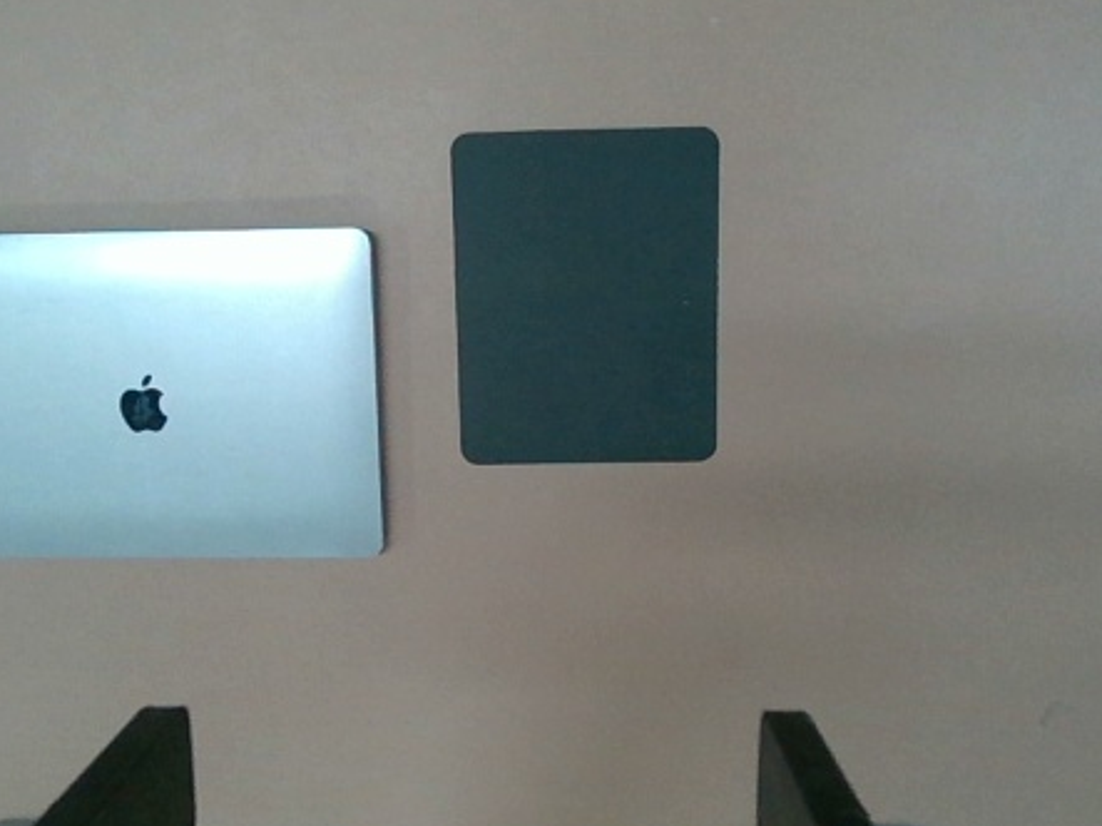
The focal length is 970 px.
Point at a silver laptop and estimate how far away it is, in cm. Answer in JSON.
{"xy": [125, 391], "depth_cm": 61.5}
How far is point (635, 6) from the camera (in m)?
0.577
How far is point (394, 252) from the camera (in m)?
0.606
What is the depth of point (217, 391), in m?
0.614
